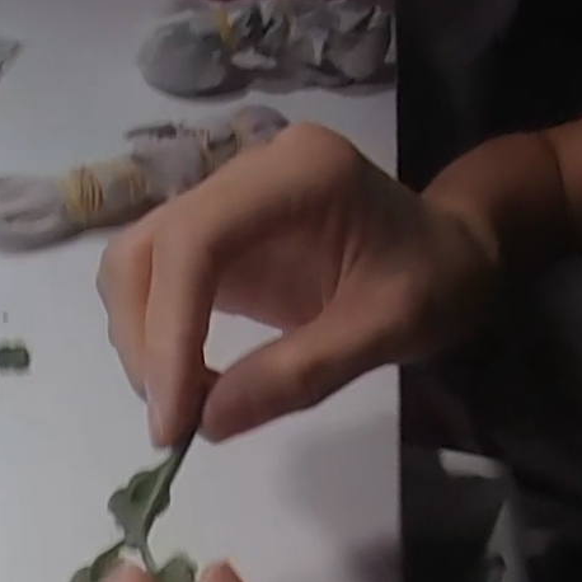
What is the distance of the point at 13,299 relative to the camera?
19.77 inches

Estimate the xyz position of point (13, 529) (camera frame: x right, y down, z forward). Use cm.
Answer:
(-22.4, 19.2, 60.4)

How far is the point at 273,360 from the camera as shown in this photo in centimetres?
17.2

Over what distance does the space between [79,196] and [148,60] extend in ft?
0.418

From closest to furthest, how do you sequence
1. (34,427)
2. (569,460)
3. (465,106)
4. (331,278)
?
(331,278) < (569,460) < (34,427) < (465,106)

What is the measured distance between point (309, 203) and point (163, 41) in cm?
30.2

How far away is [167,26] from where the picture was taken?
0.448m

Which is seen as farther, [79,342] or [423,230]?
[79,342]

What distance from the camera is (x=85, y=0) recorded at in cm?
59.8

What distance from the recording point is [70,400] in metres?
0.584

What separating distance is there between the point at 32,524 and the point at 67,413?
0.104 metres

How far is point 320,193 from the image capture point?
0.179m

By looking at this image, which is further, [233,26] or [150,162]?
[233,26]

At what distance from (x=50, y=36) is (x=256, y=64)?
0.229 metres

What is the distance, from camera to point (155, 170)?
37.4cm

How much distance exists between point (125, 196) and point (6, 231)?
0.058 m

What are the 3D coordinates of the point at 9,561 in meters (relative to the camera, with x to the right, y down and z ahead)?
(-0.229, 0.219, 0.607)

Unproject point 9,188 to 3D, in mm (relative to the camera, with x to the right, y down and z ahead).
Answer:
(-135, -49, 364)

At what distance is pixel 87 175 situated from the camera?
0.359 m

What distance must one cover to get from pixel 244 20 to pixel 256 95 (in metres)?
0.048

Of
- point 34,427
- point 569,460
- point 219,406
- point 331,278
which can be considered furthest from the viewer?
point 34,427

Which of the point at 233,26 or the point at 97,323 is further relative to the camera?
the point at 97,323

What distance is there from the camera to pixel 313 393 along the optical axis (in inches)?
6.88
